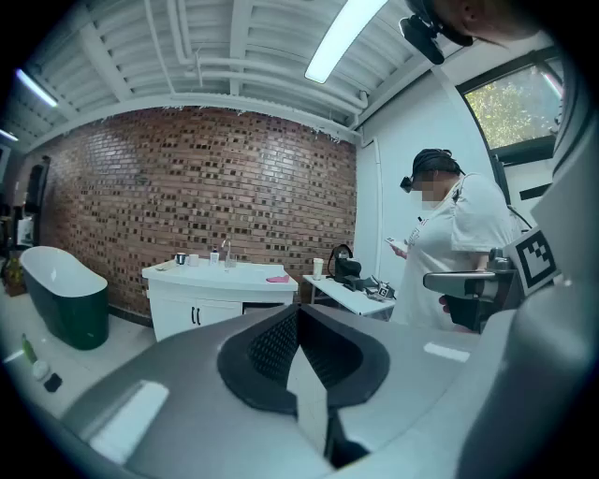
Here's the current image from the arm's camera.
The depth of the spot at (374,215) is 1.421 metres.
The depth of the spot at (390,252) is 1.198 metres.
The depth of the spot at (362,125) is 1.573 metres.
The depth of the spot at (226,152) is 1.182 metres.
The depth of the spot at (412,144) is 0.966 metres.
